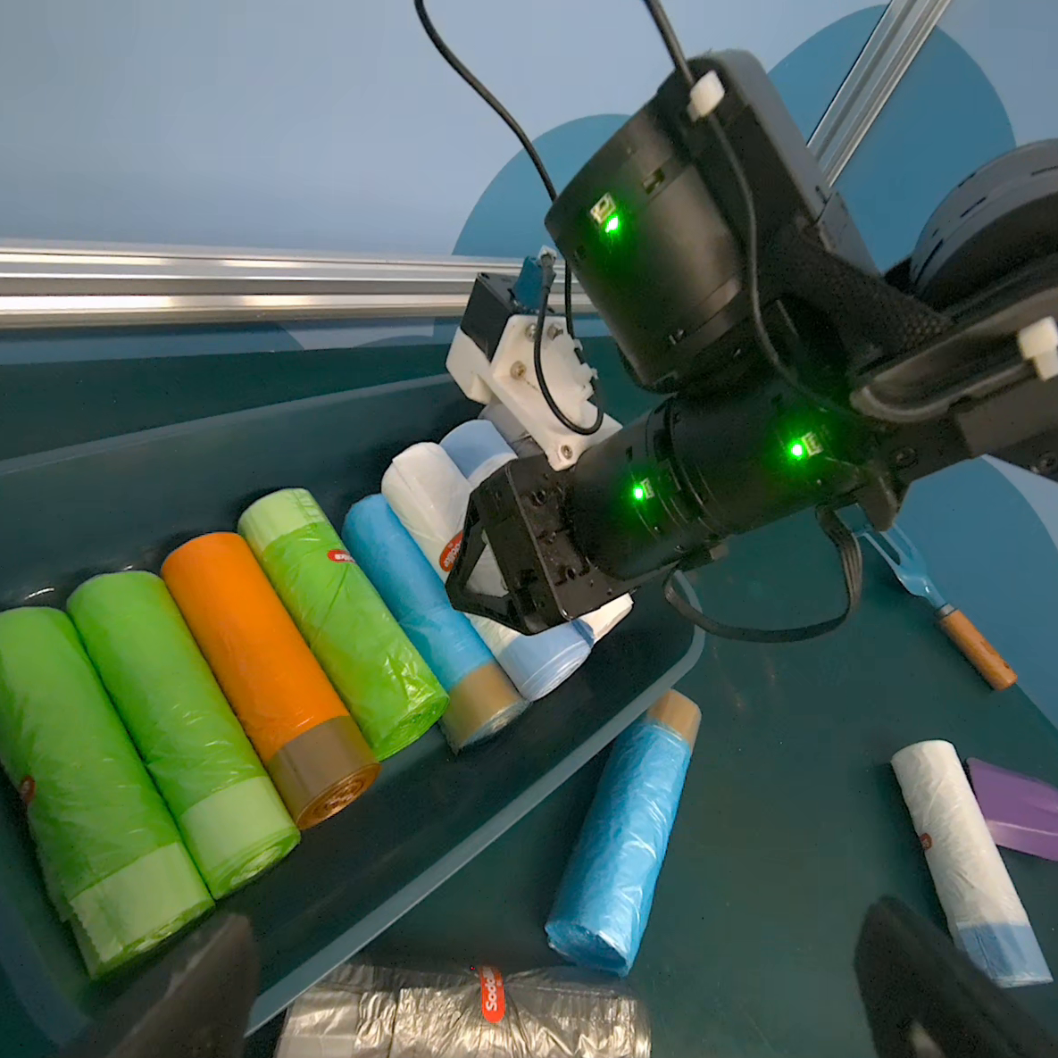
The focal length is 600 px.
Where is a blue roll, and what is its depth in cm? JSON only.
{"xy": [599, 917], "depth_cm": 28.1}
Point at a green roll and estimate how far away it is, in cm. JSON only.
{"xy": [212, 783], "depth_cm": 24.9}
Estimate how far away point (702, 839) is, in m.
0.367
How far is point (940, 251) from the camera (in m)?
0.157
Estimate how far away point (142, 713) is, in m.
0.256
